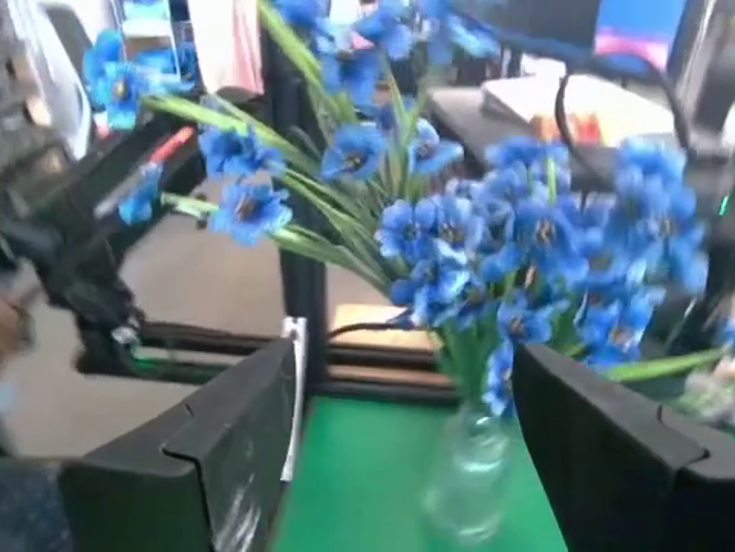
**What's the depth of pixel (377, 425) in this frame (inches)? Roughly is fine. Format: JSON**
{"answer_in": 20}

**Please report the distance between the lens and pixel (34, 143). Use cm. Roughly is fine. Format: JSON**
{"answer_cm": 344}

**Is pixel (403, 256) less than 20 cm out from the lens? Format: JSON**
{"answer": false}

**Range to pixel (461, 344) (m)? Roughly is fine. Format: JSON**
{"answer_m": 0.28}

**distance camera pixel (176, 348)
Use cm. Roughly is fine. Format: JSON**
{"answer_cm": 59}

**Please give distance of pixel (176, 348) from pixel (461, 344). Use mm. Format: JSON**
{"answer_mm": 426}

